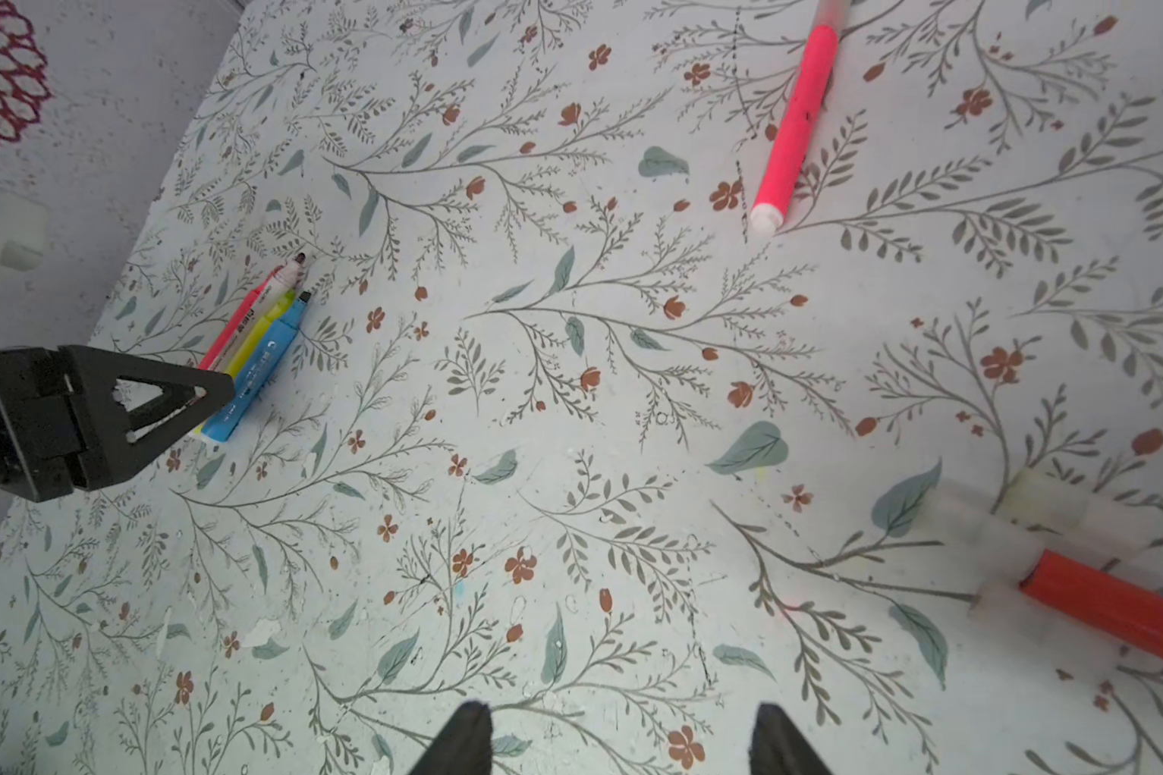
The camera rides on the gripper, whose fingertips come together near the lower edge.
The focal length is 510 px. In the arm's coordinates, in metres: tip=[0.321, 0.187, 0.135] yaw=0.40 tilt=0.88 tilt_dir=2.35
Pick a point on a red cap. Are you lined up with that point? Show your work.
Red cap: pixel (1108, 603)
Where the gripper would land if lowered straight down: (741, 678)
Error right in the picture: about 0.113 m
Error up in the picture: about 0.023 m
Picture right, in the arm's axes = (cos(yaw), sin(yaw)) = (cos(0.40), sin(0.40)) = (0.921, 0.389)
Picture up, in the arm's axes = (-sin(yaw), cos(yaw)) = (-0.389, 0.921)
Move = error right * picture right + error up * picture up = 0.113 * (0.921, 0.389) + 0.023 * (-0.389, 0.921) = (0.095, 0.065) m
Goal = tip + move = (0.321, 0.187) + (0.095, 0.065) = (0.416, 0.252) m
Distance to move = sqrt(0.095^2 + 0.065^2) = 0.115 m
Lined up (within 0.02 m)? 0.115 >= 0.02, so no
